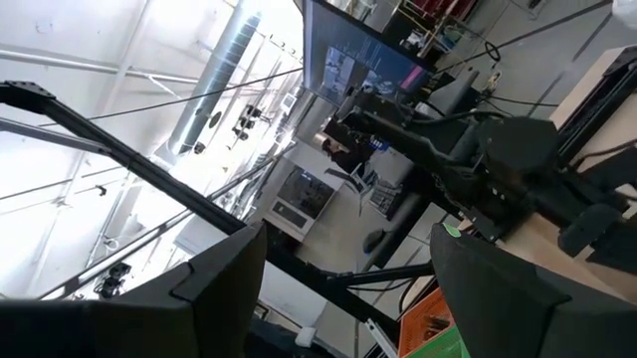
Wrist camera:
Question: I'm checking: the surface at (286, 115) further than 12 m from the camera? Return a boolean.
Answer: false

Question: How much further from the camera does the surface at (265, 48) appear to be than the surface at (565, 240)? In m, please.
Answer: 4.31

Question: How far away does the surface at (479, 40) sit from the point where this was shot? In m, please.
Answer: 5.07

